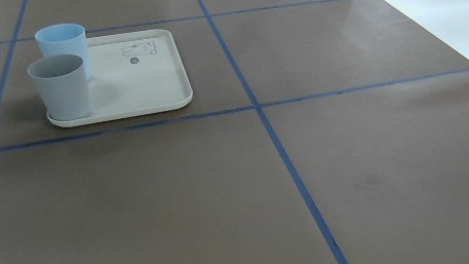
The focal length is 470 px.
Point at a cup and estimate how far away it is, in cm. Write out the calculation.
Position in the image: (59, 74)
Endpoints: (53, 55), (64, 120)
Size in pixels = √((64 − 53)² + (120 − 55)²) = 66 px
Real size ≈ 9.7 cm
Distance from the camera = focal length × real size ÷ size in pixels = 470 × 9.7 ÷ 66 = 69.1 cm
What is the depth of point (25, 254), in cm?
51.8
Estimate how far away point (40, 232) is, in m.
0.542
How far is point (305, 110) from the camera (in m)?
0.730
